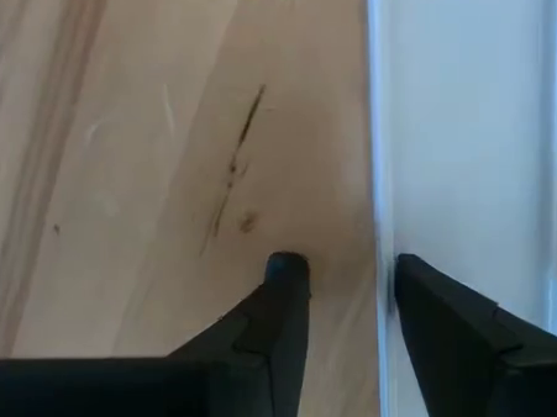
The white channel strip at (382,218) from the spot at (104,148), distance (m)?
0.066 m.
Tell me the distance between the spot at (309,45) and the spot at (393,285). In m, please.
0.062 m.
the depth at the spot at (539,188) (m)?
0.093 m.
